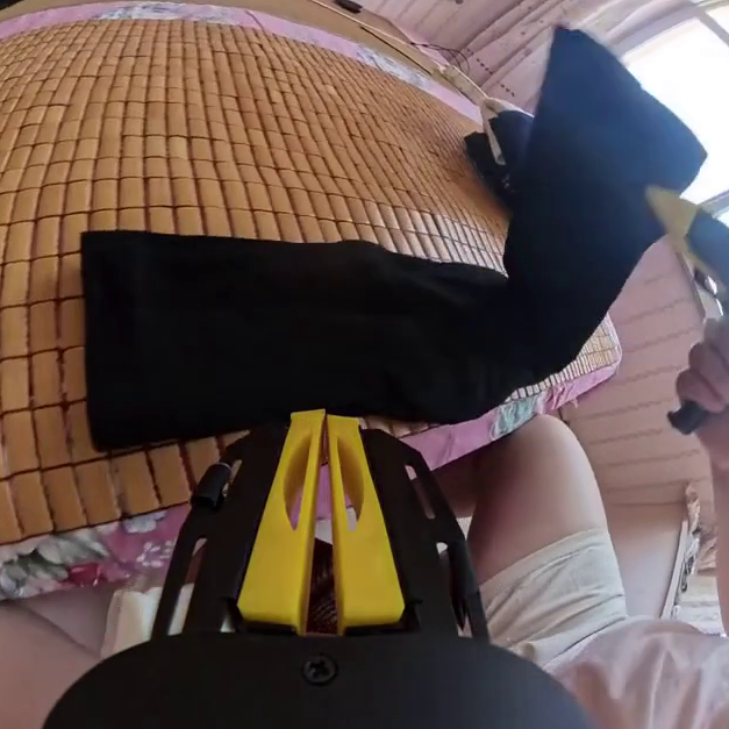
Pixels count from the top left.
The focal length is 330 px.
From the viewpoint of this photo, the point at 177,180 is 29.6 cm away.
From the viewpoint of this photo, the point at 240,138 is 37.7 cm away.
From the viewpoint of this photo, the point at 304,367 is 28.9 cm away.
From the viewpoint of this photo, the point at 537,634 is 24.6 cm away.
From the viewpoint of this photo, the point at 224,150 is 35.4 cm away.
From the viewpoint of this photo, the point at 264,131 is 40.8 cm away.
